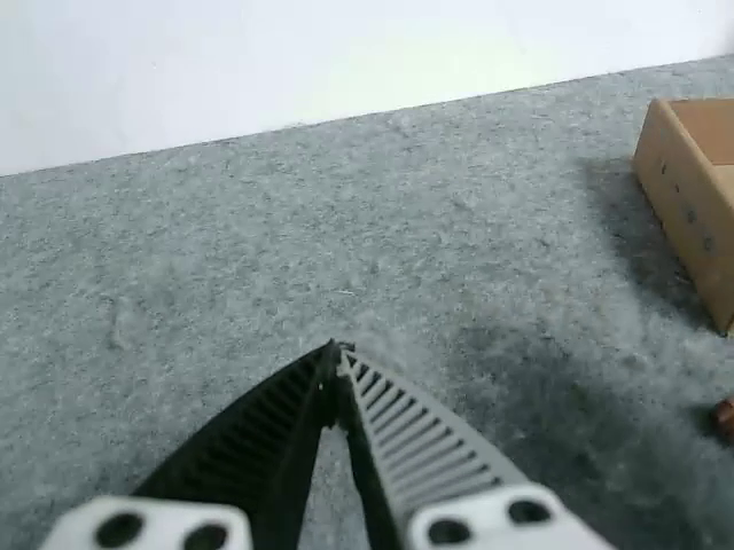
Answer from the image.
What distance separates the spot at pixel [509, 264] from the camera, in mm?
290 mm.
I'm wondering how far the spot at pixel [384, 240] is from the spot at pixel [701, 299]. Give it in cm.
17.0 cm.
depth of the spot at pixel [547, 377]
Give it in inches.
9.1 in.
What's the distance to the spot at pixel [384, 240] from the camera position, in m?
0.315 m.
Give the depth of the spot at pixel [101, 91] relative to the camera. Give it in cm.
39.4 cm.
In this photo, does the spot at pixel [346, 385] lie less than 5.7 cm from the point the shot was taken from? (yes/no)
No.
